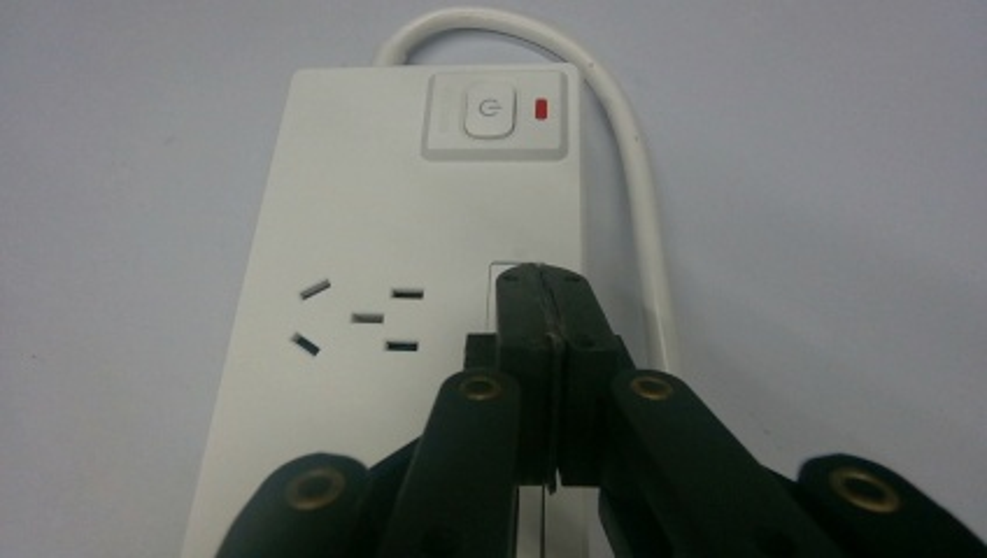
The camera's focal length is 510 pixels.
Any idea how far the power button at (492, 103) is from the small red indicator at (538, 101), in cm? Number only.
1.2
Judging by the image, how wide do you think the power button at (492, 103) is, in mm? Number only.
12
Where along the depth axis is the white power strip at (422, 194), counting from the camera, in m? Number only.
0.131
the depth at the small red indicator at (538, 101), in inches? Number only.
5.3
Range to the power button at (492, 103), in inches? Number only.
5.3
